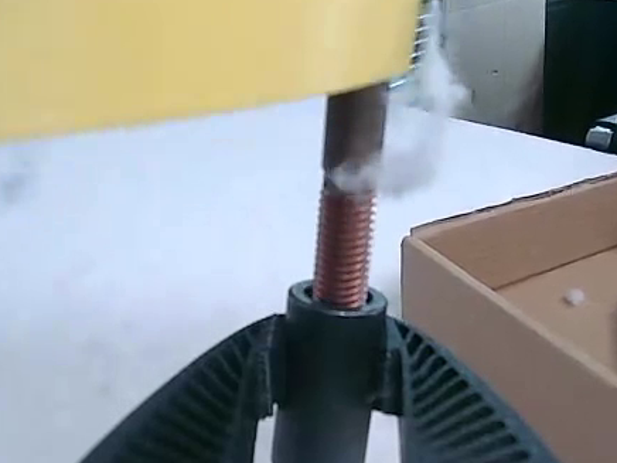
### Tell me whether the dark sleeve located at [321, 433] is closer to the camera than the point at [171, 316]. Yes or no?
yes

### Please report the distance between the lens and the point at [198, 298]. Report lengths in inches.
around 12.1 in

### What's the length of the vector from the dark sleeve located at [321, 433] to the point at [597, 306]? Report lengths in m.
around 0.195 m

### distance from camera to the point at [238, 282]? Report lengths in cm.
around 31.8 cm

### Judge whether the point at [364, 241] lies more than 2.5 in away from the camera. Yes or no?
yes

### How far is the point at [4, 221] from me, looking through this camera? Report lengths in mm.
around 389 mm

